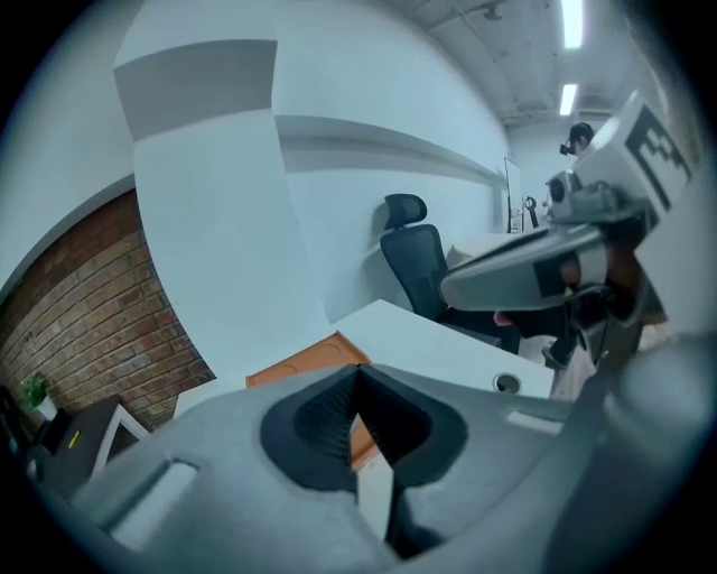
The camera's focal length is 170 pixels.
Operator: How far is the spot at pixel 510,267 from me, looking through this camera in inches?
Robot: 2.9 inches
Operator: Tell me how far it is between the spot at pixel 450,141 and the spot at pixel 368,342. (Unit: inches)
Robot: 52.9 inches
Operator: What's the 3D distance the spot at pixel 430,210 to the spot at pixel 379,232 in inches?
Robot: 20.2 inches
Operator: Work out whether the spot at pixel 368,342 or the spot at pixel 379,232 is the more distant one.
Robot: The spot at pixel 379,232
Operator: I'm wondering how far the spot at pixel 510,267 is from the spot at pixel 319,272. (Unit: inches)
Robot: 27.3 inches
Operator: Is the spot at pixel 319,272 in excess of 14 inches from the lens? True or false?
Robot: True
Operator: Would you say the spot at pixel 431,232 lies more than 90 inches from where the camera is? True or false?
Robot: False
Operator: Tell me how far into the scene the spot at pixel 450,141 sits, measured from the camera. (Unit: inches)
Robot: 33.9 inches
